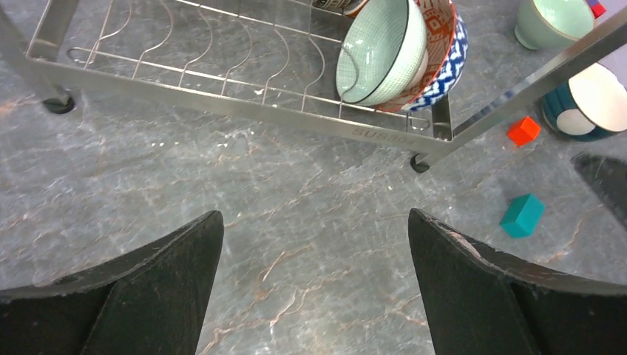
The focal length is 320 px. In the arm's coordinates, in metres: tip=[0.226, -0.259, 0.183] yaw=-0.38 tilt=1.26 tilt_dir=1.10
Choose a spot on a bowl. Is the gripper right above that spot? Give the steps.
Bowl: at (384, 46)
Going straight down, the gripper lands at: (265, 260)
Gap right in the picture ≈ 0.103 m
Gap up in the picture ≈ 0.212 m
Picture right, in the arm's axes = (cos(yaw), sin(yaw)) = (cos(-0.38), sin(-0.38)) = (0.929, -0.371)
Picture up, in the arm's axes = (-sin(yaw), cos(yaw)) = (0.371, 0.929)
Move = gap right × picture right + gap up × picture up = 0.103 × (0.929, -0.371) + 0.212 × (0.371, 0.929) = (0.174, 0.159) m
Goal = tip + move = (0.226, -0.259) + (0.174, 0.159) = (0.400, -0.100) m
Distance to move = √(0.174² + 0.159²) = 0.236 m
Lined up (within 0.02 m)? 0.236 ≥ 0.02, so no
